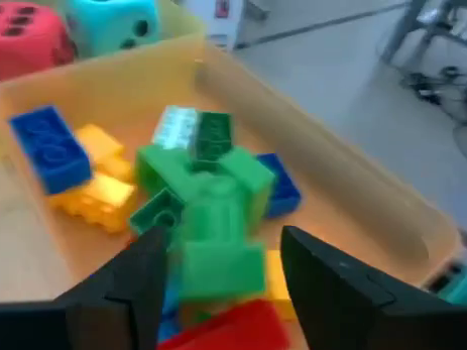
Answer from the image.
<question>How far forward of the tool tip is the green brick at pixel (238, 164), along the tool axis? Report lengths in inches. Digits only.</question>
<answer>3.6</answer>
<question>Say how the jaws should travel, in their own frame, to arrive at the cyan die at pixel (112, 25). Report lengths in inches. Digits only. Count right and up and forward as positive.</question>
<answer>[-3.4, 3.4, 9.0]</answer>
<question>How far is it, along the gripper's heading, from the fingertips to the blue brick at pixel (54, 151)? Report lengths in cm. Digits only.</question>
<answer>9.7</answer>
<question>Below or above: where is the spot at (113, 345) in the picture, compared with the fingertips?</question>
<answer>Below.</answer>
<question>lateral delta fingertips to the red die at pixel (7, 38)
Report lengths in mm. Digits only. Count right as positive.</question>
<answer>-149</answer>
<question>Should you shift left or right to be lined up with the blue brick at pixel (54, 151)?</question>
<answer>left</answer>
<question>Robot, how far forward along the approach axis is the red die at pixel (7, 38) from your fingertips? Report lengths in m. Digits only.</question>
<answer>0.162</answer>
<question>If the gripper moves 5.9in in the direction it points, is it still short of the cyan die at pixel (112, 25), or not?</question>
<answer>Yes.</answer>
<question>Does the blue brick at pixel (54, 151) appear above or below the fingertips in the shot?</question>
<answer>Above.</answer>
